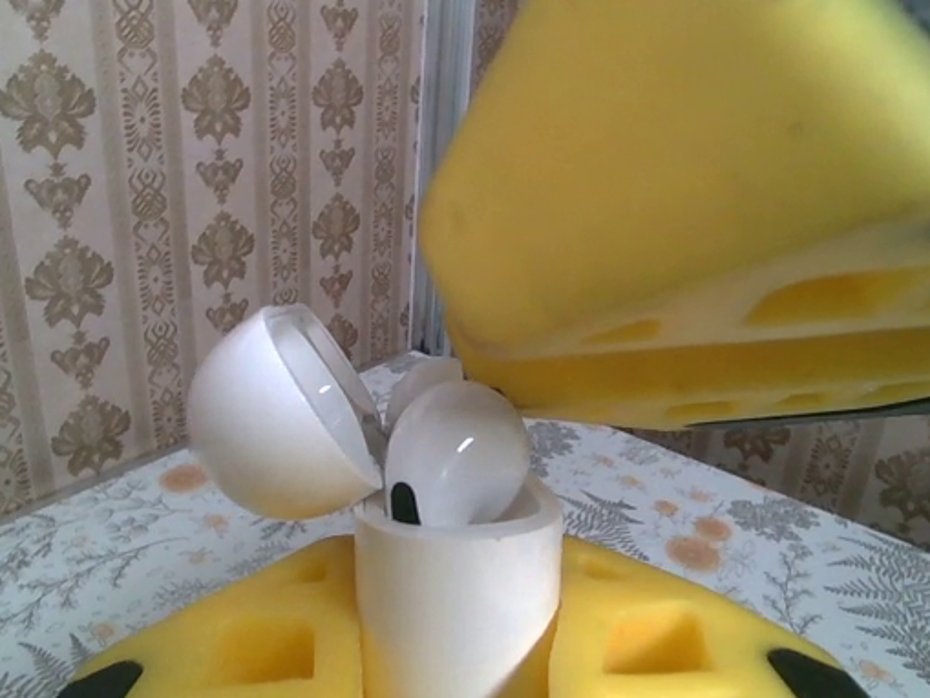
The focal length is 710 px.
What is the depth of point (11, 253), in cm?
51.7
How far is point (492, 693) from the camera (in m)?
0.06
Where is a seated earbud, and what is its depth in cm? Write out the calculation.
Location: (459, 443)
Edges: (386, 454), (528, 454)
Span in the image = 528 - 386 = 142 px
Actual span ≈ 1.5 cm
Distance from the camera = focal length × actual span / span in the image = 710 × 1.5 / 142 = 7.5 cm
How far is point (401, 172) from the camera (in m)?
0.82
